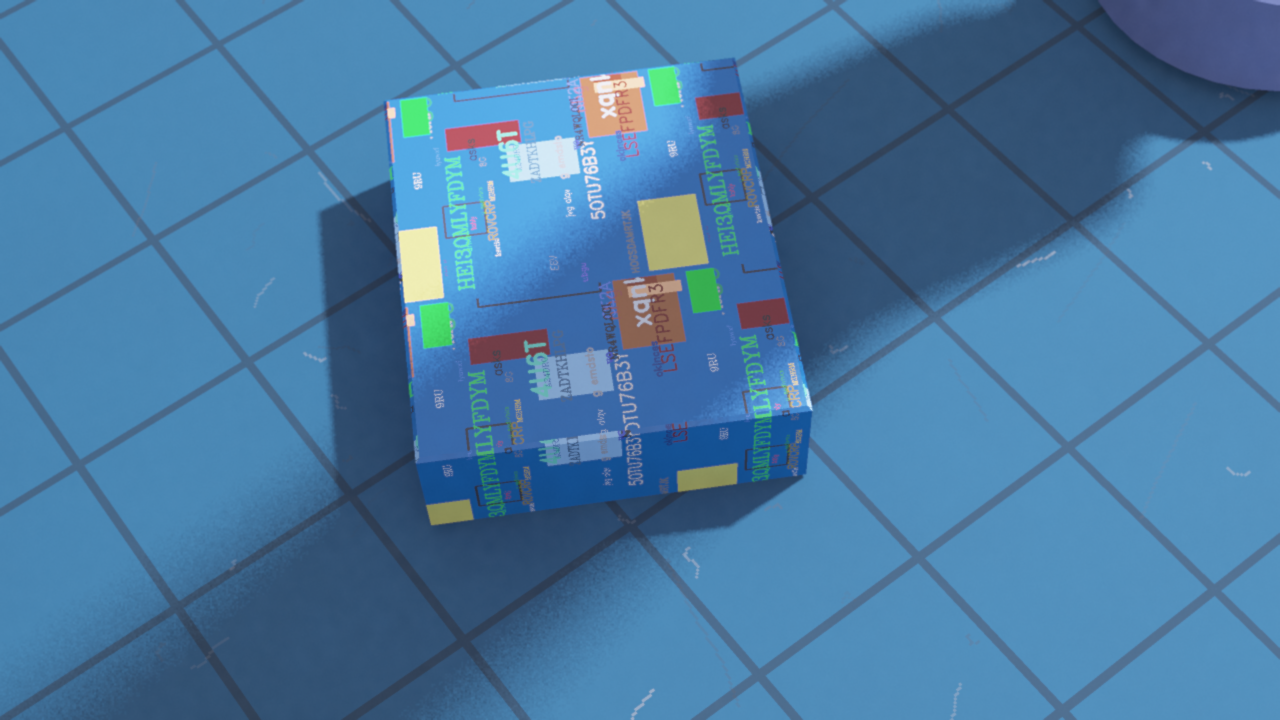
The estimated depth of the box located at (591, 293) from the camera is 379 mm.
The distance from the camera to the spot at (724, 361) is 370 mm.
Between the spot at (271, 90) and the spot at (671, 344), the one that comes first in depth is the spot at (671, 344).
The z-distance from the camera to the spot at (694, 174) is 394 mm.
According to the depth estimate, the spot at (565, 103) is 405 mm from the camera.
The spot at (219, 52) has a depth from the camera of 450 mm.
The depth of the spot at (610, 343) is 373 mm.
